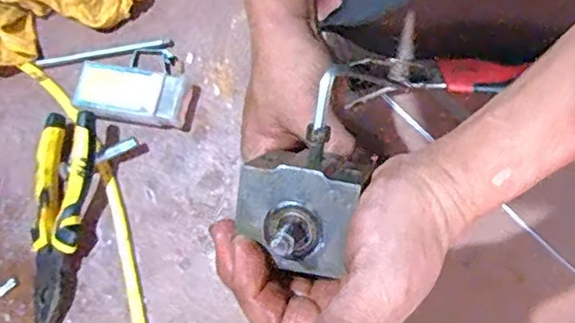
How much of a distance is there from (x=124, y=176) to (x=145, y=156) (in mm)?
24

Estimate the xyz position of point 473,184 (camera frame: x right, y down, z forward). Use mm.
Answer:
(86, 11, 253)

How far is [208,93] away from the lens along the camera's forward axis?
533 millimetres

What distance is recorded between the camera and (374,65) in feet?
1.624

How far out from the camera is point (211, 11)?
0.556m

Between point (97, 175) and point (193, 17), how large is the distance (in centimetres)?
16.8

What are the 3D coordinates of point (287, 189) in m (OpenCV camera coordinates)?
(0.001, 0.013, 0.281)

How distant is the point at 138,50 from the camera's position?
0.548 metres

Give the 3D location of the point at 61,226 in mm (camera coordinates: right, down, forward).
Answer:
(-171, 50, 494)

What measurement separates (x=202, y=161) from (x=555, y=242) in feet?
1.025

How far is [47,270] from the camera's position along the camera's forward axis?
0.510 m

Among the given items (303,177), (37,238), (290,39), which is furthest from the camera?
(37,238)

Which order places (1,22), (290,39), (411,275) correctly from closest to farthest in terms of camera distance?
1. (411,275)
2. (290,39)
3. (1,22)

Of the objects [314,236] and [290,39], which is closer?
[314,236]

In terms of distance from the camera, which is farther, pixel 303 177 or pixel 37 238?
pixel 37 238

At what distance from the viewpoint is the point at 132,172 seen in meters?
0.527

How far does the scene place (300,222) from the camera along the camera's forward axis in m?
0.281

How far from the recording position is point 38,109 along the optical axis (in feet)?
1.850

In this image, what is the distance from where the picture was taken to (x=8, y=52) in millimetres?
559

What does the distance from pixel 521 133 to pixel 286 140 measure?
0.152 metres

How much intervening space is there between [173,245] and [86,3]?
0.242m

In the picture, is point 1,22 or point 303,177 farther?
point 1,22

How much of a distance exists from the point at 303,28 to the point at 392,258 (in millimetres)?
179
